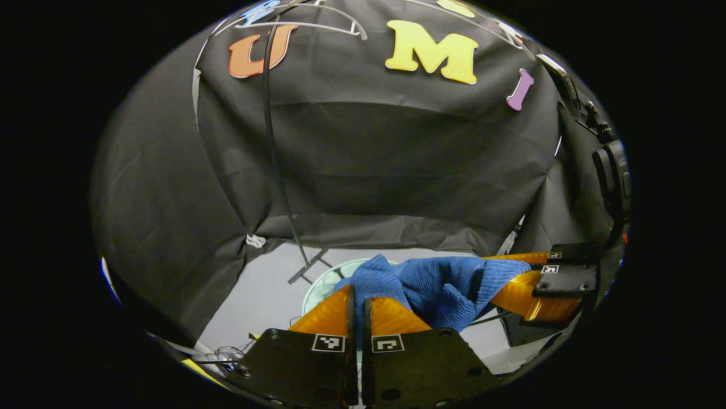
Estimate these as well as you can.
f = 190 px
Figure out the depth difference between the spot at 367,205 and the closer spot at 362,110
Answer in a sentence. -> The front-to-back separation from the spot at 362,110 back to the spot at 367,205 is 31.7cm.
The spot at 327,314 — depth? Answer in a sentence. -> The z-distance from the camera to the spot at 327,314 is 9.4cm.
Measure the spot at 327,314 to the spot at 362,110, straight line. Answer in a sentence. -> The spot at 327,314 and the spot at 362,110 sit about 53.9cm from each other.
